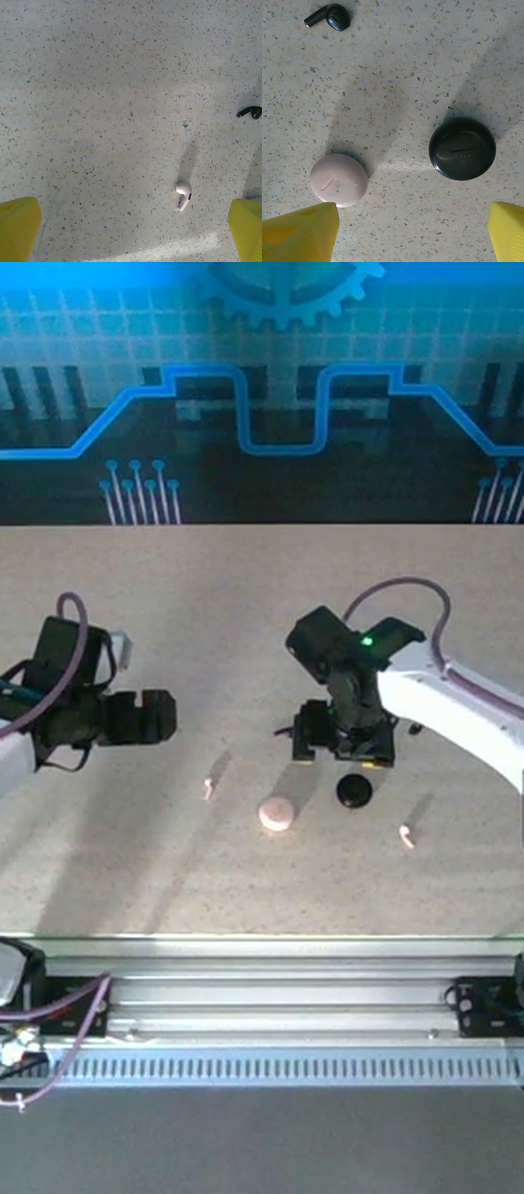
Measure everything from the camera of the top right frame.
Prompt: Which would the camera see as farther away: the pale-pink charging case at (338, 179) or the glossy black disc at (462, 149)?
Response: pale-pink charging case

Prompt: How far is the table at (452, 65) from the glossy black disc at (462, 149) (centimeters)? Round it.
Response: 6

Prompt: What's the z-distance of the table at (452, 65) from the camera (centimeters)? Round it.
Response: 15

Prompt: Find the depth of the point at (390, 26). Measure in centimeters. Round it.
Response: 15

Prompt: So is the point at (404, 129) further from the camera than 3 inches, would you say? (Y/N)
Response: Y

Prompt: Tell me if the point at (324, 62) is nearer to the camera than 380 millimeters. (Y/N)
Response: Y

